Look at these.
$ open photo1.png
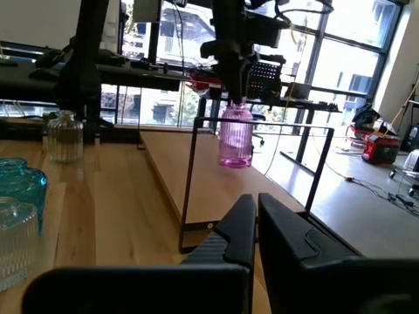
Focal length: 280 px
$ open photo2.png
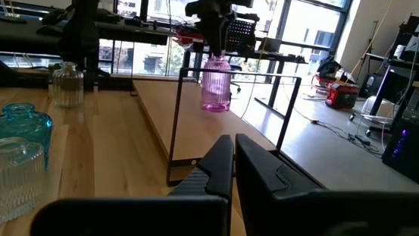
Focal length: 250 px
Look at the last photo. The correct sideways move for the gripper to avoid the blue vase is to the right.
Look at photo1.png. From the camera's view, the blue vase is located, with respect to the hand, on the left.
